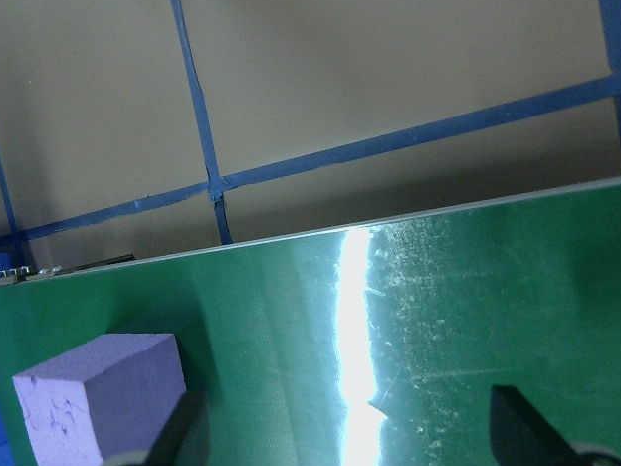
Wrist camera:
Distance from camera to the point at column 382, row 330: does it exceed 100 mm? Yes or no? Yes.
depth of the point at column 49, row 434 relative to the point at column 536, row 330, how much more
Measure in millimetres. 58 mm.
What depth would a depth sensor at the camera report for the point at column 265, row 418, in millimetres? 246 mm.
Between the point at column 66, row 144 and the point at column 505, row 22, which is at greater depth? The point at column 66, row 144.
